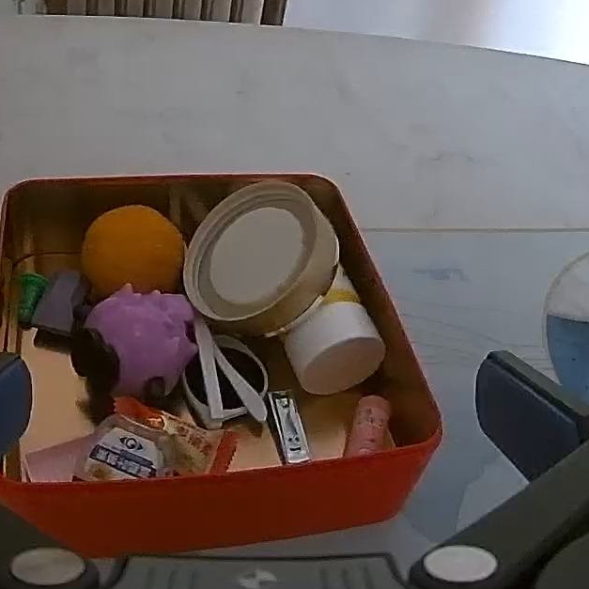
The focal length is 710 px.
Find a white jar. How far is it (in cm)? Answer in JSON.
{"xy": [333, 346], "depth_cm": 31.4}
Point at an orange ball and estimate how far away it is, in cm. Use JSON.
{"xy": [131, 252], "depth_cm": 34.0}
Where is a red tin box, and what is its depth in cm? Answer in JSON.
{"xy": [224, 491], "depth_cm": 24.5}
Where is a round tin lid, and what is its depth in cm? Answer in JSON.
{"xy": [263, 256], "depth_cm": 33.3}
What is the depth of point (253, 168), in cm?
50.2
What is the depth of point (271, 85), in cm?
60.3
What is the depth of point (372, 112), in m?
0.587
